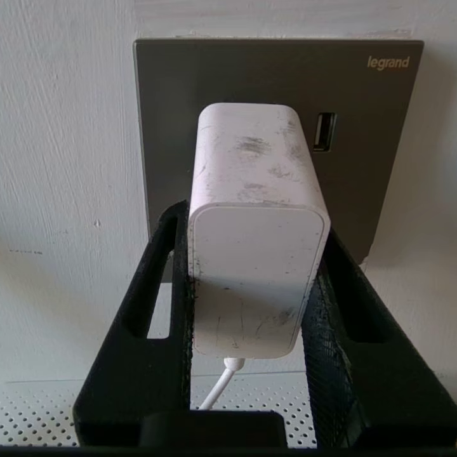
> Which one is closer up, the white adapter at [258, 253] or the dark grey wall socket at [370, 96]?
The white adapter is in front.
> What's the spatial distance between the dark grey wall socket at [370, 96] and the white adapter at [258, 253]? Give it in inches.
Roughly 2.9 inches.
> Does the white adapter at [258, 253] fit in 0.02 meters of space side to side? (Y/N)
N
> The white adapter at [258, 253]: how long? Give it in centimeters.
It measures roughly 7.4 centimeters.
